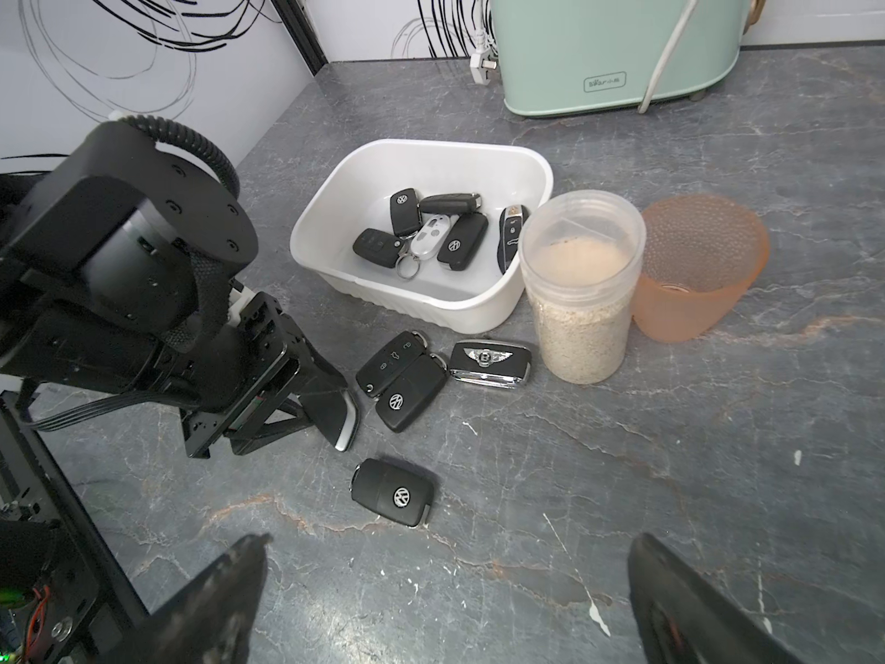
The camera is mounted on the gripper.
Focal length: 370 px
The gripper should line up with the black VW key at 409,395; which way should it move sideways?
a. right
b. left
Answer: b
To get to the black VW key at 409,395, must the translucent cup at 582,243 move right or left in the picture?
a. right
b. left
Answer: b
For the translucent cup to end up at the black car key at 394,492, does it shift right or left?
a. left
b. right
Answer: a
